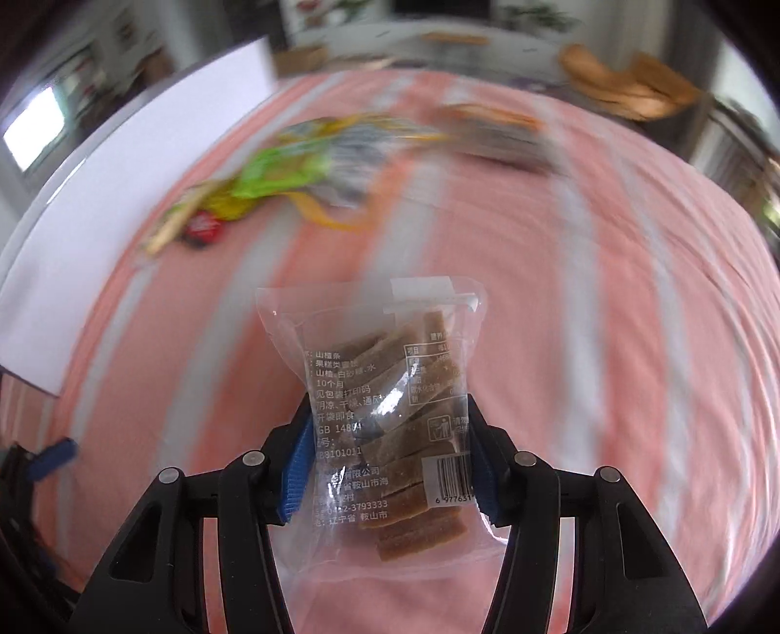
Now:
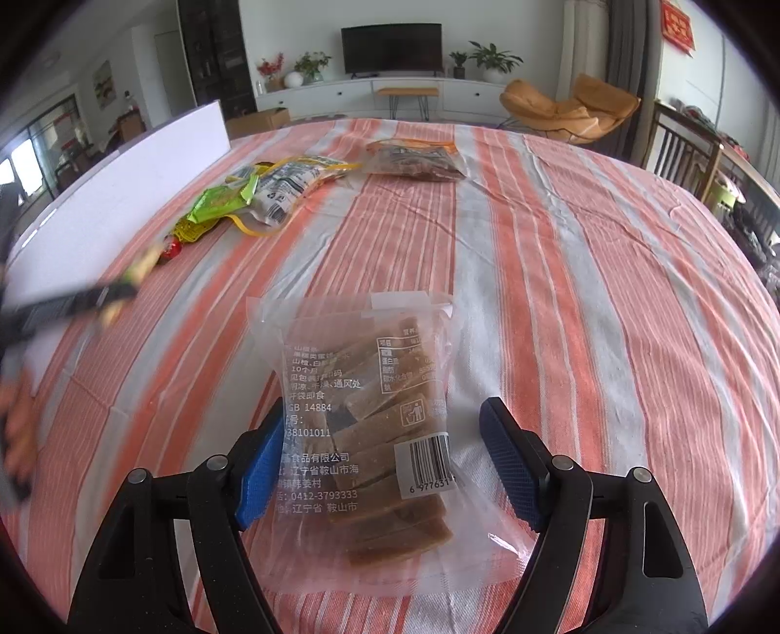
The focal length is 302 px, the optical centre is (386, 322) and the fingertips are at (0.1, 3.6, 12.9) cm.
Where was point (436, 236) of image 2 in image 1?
[538, 250]
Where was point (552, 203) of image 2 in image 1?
[644, 222]
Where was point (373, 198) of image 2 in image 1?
[464, 185]
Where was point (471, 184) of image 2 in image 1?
[566, 180]
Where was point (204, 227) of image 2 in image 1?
[252, 203]
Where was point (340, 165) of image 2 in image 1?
[418, 133]
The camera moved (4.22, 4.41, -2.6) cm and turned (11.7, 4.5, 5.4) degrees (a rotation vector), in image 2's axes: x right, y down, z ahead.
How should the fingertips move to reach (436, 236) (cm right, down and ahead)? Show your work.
In image 1: (538, 250)
Lens distortion: large, but it mostly cancels out here
Corrected for the turn = (538, 250) rotated by (-11.7, -4.5, -5.4) degrees = (501, 302)
Parallax in y = 302 − 236 = 66 px
Pixels from centre = 302 − 322 = -20 px
Depth = (focal length × move down − pixels from centre × move ahead) ÷ parallax = (302 × 4.41 − (-20) × (-2.6)) ÷ 66 = (1331.82 − 52) ÷ 66 = 1279.82 ÷ 66 = 19.4 cm
Right of the camera ≈ 3.3 cm
Down from the camera ≈ -5.8 cm
From the fingertips = (right, down, depth) − fingertips = (3.3, -5.8, 19.4) − (0.1, 3.6, 12.9) = (3.2, -9.4, 6.5) cm
Between the fingers? no
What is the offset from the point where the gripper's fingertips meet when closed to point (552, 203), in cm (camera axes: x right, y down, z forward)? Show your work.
In image 1: (644, 222)
Lens distortion: too large to triangulate
Depth ≈ 22.8 cm
Right of the camera ≈ 15.0 cm
Down from the camera ≈ -10.8 cm
From the fingertips = (right, down, depth) − fingertips = (15.0, -10.8, 22.8) − (0.1, 3.6, 12.9) = (14.9, -14.4, 9.9) cm
Between the fingers? no
